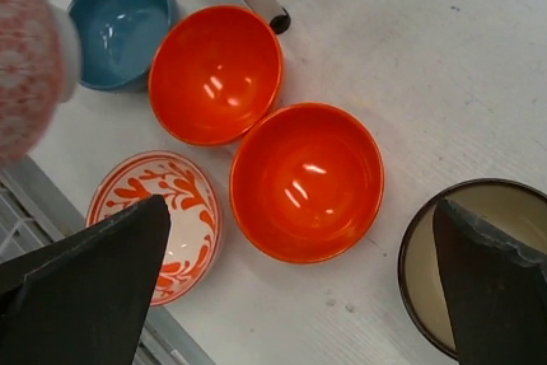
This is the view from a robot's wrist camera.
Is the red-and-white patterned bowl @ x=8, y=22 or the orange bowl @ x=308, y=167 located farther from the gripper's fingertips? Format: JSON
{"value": "orange bowl"}
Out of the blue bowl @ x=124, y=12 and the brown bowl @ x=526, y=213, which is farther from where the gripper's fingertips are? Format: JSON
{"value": "blue bowl"}
